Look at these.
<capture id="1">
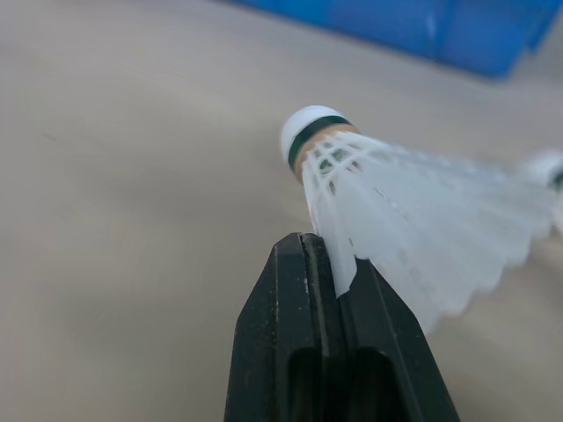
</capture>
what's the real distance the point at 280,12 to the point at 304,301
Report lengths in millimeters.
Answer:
252 millimeters
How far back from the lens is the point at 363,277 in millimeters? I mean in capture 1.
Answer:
68 millimeters
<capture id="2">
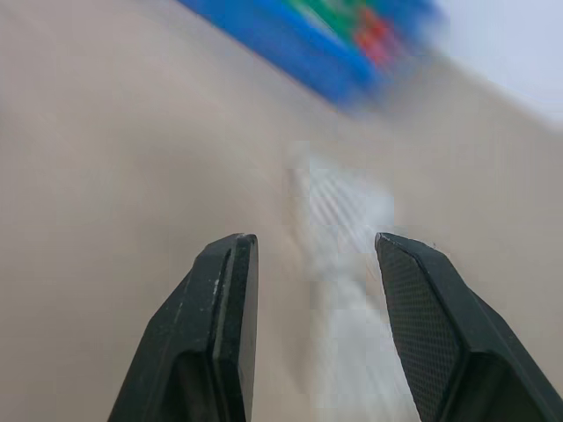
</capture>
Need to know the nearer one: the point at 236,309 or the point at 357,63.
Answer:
the point at 236,309
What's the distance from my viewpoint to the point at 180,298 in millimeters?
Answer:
66 millimeters
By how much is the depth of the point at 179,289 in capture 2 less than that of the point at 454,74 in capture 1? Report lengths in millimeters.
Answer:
156 millimeters
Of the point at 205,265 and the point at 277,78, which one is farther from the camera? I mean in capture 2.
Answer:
the point at 277,78
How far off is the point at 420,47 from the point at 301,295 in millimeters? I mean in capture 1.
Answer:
221 millimeters
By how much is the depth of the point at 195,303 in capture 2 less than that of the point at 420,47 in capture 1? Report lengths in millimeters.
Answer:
160 millimeters
